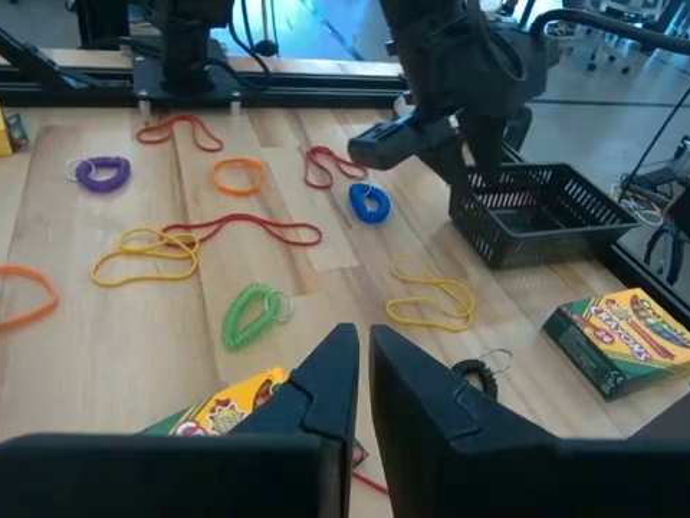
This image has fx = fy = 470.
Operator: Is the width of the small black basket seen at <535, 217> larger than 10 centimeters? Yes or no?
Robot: Yes.
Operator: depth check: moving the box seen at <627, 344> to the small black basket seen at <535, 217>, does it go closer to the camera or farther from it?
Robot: Farther.
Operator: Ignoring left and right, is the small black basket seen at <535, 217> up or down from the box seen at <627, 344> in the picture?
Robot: Up.
